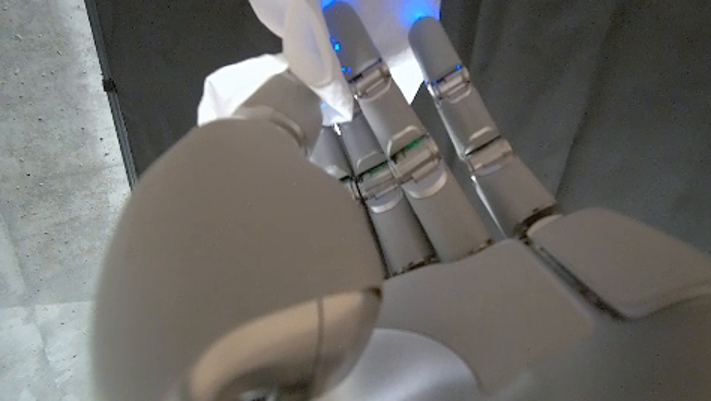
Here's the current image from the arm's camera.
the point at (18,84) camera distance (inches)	26.2
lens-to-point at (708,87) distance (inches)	9.2
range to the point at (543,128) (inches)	11.9
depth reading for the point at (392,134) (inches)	4.2
